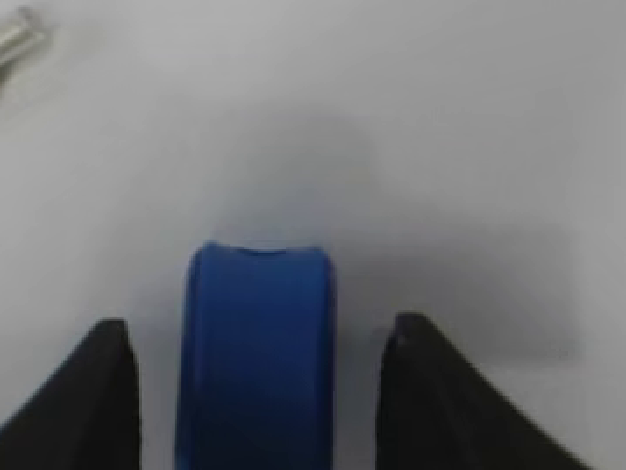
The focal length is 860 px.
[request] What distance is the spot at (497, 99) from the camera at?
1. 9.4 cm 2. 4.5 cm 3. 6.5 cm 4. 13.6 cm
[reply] 4
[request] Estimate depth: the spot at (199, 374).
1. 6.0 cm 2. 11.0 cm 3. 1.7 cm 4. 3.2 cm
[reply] 2
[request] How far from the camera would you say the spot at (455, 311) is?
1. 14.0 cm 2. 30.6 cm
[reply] 1
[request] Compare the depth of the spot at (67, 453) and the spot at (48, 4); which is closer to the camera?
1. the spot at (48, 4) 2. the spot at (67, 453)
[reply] 2
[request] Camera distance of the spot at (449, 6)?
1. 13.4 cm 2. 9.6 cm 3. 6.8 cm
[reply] 1
